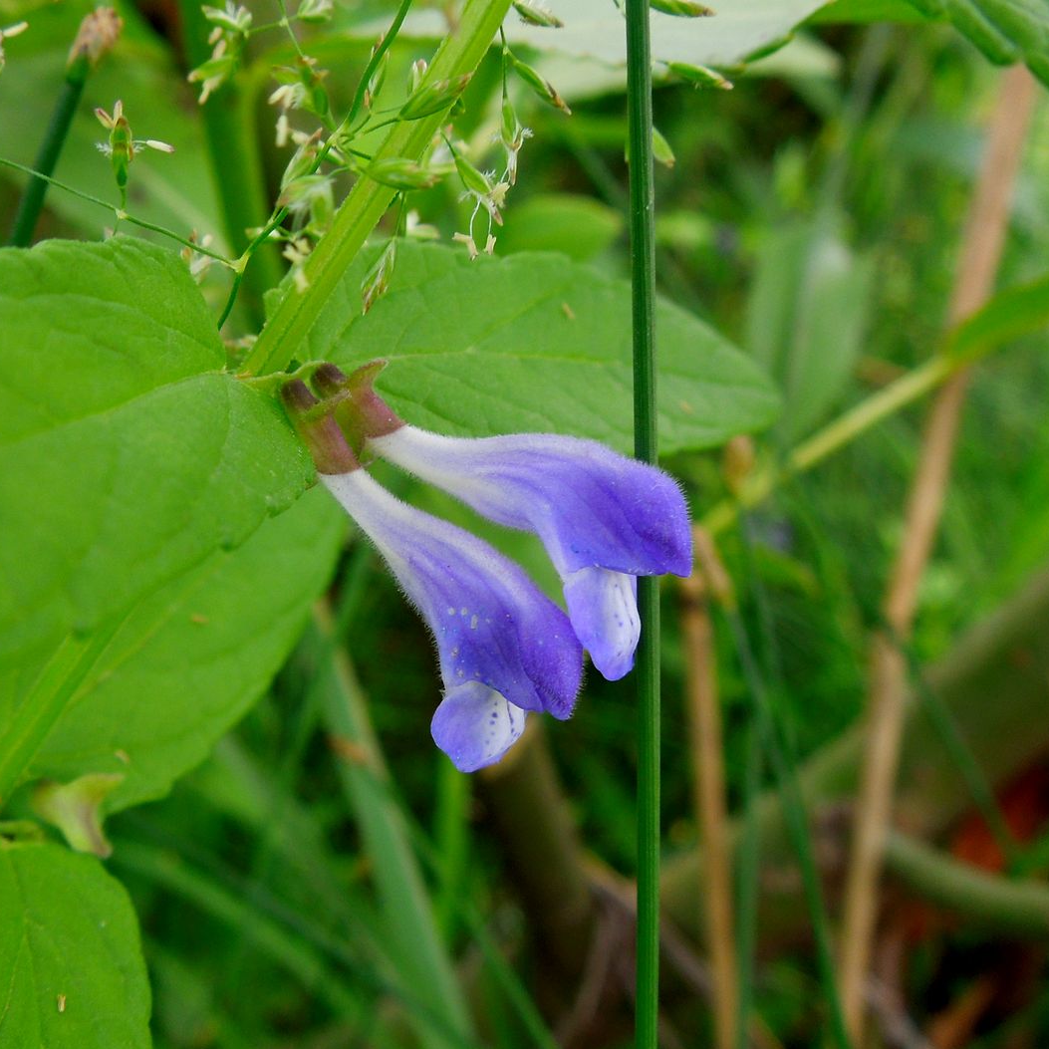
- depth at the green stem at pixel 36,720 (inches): 3.3
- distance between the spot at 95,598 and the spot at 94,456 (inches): 0.2
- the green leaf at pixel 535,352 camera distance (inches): 3.4
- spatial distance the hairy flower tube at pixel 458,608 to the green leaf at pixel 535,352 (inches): 0.5
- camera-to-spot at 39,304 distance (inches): 2.7
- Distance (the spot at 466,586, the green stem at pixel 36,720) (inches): 0.8
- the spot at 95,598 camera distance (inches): 2.5
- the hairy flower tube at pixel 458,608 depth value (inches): 3.1
